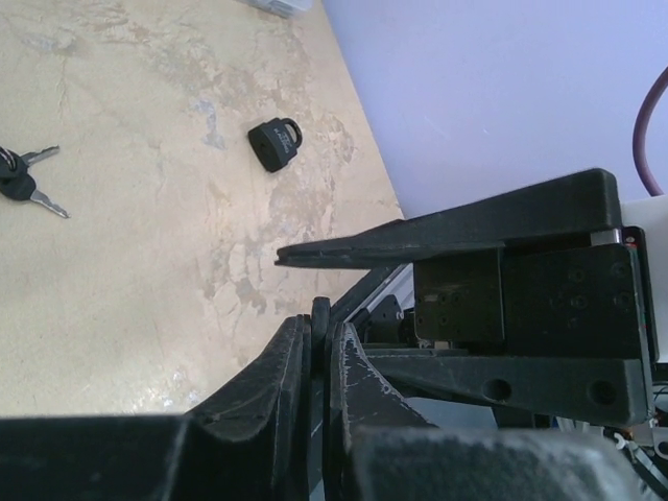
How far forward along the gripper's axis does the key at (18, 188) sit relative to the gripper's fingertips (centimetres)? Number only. 17.3
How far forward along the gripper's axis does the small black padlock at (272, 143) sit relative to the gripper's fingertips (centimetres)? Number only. 36.8
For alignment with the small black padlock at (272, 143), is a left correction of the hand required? yes
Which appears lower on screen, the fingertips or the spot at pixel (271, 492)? the spot at pixel (271, 492)
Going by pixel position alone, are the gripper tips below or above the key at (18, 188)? below
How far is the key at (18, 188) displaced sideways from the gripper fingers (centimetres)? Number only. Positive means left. +23.2
